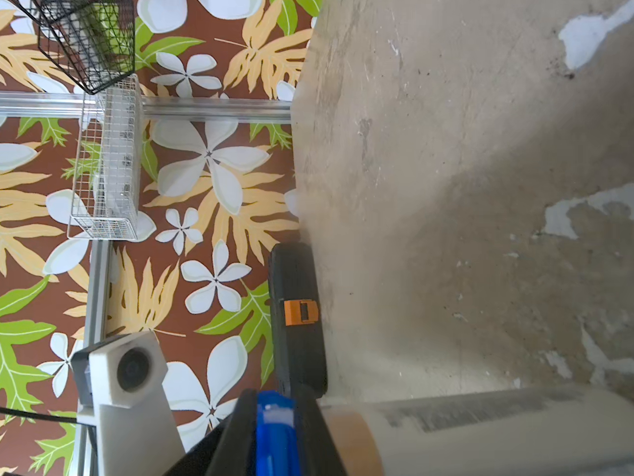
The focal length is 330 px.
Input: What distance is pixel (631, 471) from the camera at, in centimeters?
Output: 13.0
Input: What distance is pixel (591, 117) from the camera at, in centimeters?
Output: 15.3
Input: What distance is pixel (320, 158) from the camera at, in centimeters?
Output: 53.1
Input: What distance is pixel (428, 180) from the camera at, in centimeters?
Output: 26.3
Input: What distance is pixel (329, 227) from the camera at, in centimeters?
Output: 49.8
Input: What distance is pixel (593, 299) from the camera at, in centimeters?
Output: 15.9
